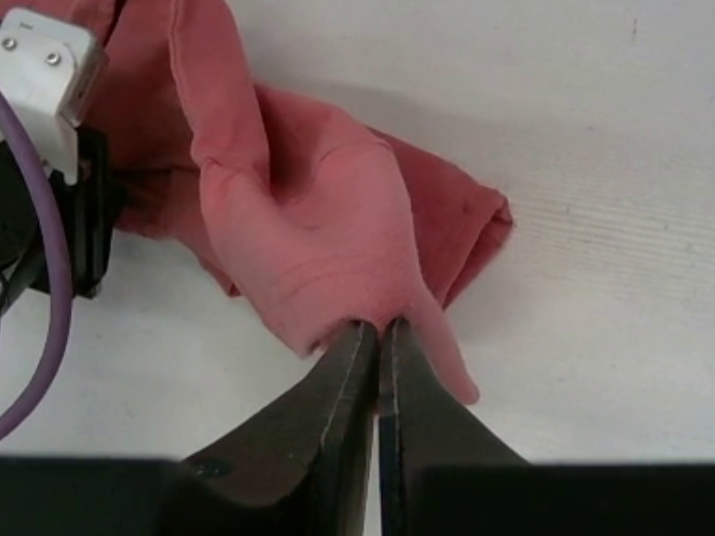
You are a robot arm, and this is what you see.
What is the depth value of pixel [659, 375]? Give it in inches. -> 15.1
Find out if pixel [518, 289] is farther than 30 inches from the camera -> No.
Range to pixel [117, 6]? Give it in inches. -> 15.5
Distance from pixel [117, 6] to pixel [374, 92]? Give it in inches. -> 5.9
What is the true 3D distance from pixel [413, 132] to pixel [659, 375]? Give it in inches. -> 7.8
Range to pixel [374, 92]? Give it in inches. -> 17.7
Tell me the distance from the camera to pixel [413, 132]. Give it in inches. -> 17.3
distance from camera to pixel [550, 30]? Give it in inches. -> 16.4
